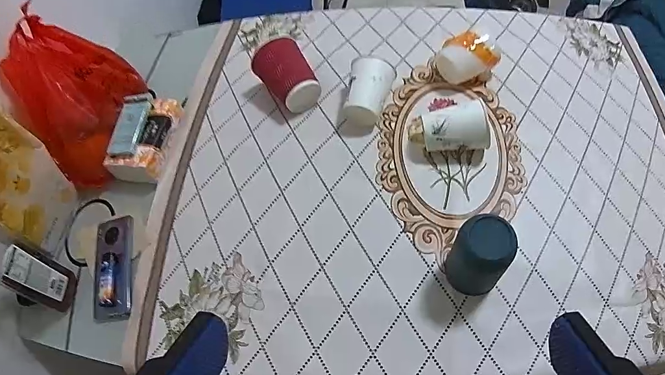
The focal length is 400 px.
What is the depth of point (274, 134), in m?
0.593
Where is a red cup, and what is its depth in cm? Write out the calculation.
Pixel: (285, 74)
Edges: (266, 88), (308, 63)
Size in the image = sqrt((308 - 266)**2 + (88 - 63)**2) = 49 px
Actual size ~ 7.5 cm
Distance from the camera = focal length * actual size / size in the image = 400 * 7.5 / 49 = 61.2 cm
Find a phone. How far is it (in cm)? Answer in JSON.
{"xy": [113, 258], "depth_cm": 48.2}
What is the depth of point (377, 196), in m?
0.538
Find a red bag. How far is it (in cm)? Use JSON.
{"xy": [60, 89], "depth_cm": 45.9}
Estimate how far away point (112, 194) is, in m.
0.555
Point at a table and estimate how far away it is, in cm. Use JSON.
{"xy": [287, 277], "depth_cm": 48.7}
